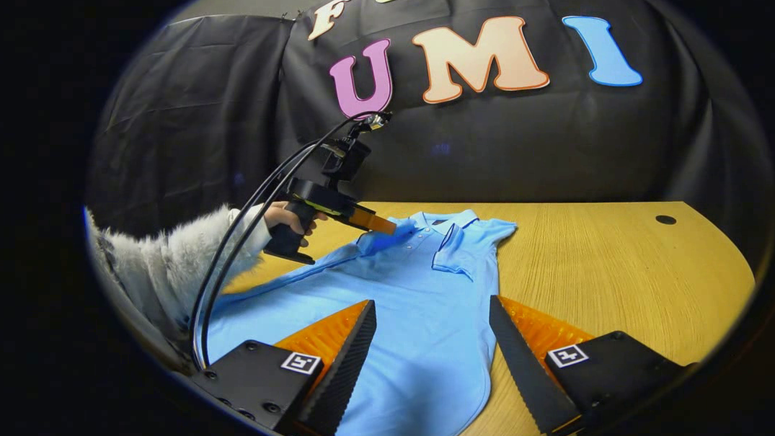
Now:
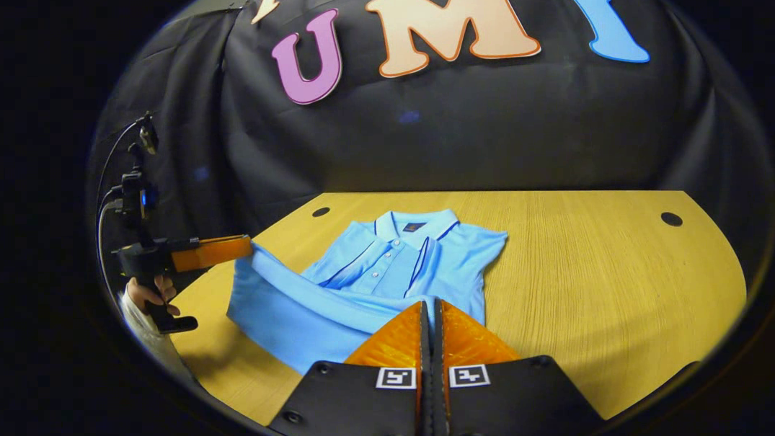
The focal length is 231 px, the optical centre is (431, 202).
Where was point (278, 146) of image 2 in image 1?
[327, 154]
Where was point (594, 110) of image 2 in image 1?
[594, 131]
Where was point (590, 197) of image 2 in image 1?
[593, 206]
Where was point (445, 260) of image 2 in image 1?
[466, 239]
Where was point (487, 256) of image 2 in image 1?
[500, 235]
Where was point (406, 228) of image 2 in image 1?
[434, 223]
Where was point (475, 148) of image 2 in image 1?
[496, 164]
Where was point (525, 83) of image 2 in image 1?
[536, 111]
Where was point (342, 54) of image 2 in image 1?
[393, 80]
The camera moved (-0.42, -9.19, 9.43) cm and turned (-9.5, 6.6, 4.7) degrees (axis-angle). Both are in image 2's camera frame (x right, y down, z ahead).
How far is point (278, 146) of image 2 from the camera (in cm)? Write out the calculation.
Match in image 1: (327, 154)
Lens distortion: too large to triangulate
Depth ≈ 62.2 cm
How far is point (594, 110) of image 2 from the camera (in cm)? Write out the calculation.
Match in image 1: (594, 131)
Lens distortion: too large to triangulate
Depth ≈ 37.0 cm
